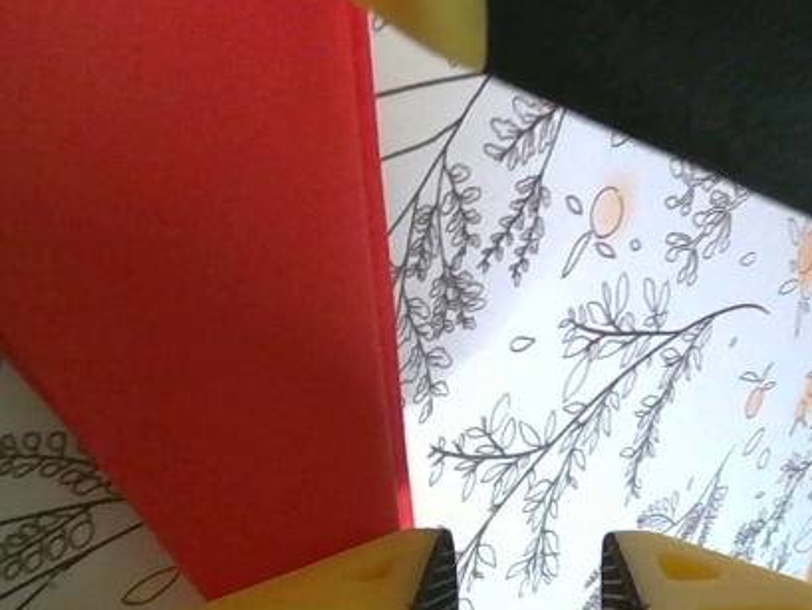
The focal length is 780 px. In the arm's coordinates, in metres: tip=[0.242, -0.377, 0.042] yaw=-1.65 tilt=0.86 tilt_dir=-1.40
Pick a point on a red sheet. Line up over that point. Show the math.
Red sheet: at (126, 122)
Going straight down, the gripper lands at: (404, 499)
Gap right in the image ≈ -0.031 m
Gap up in the image ≈ 0.054 m
Image right, in the arm's axes = (cos(yaw), sin(yaw)) = (cos(-1.65), sin(-1.65)) = (-0.079, -0.997)
Image up, in the arm's axes = (-sin(yaw), cos(yaw)) = (0.997, -0.079)
Move = gap right * image right + gap up * image up = -0.031 * (-0.079, -0.997) + 0.054 * (0.997, -0.079) = (0.056, 0.027) m
Goal = tip + move = (0.242, -0.377) + (0.056, 0.027) = (0.298, -0.350) m
Distance to move = sqrt(0.056^2 + 0.027^2) = 0.062 m
Lined up before the move (within 0.02 m)? 0.062 >= 0.02, so no
